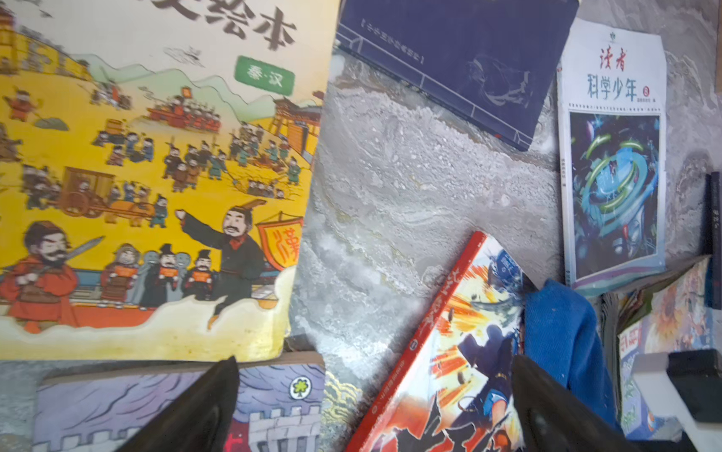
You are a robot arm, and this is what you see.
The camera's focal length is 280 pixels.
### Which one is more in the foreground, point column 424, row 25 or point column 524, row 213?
point column 424, row 25

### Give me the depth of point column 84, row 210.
13.6 cm

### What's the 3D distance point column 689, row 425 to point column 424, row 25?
30.4 cm

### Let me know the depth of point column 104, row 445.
14.6 cm

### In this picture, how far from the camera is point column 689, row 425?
17.9 cm

